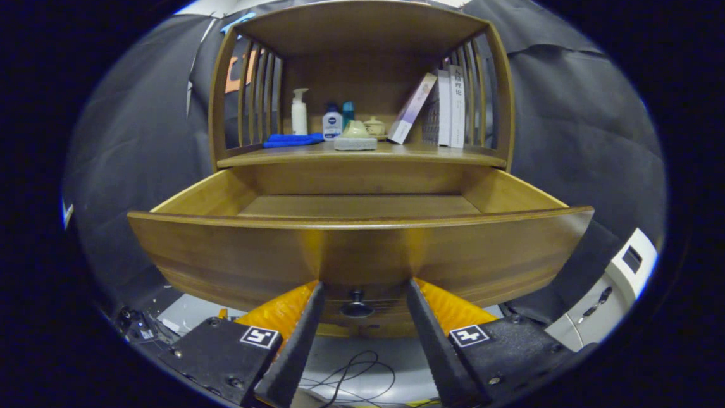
How far back from the lens is the pulled-out drawer seen at (360, 249)? Give it in inches. Tell me briefly.
Close to 4.9 in.
From where this photo was taken, how far away is the cloth seen at (292, 140)? Give it in inches. Tell me briefly.
Its depth is about 18.8 in.
I'd like to know which is nearer the camera: the surface at (413, 251) or the surface at (453, 169). Tell me briefly.
The surface at (413, 251), it seems.
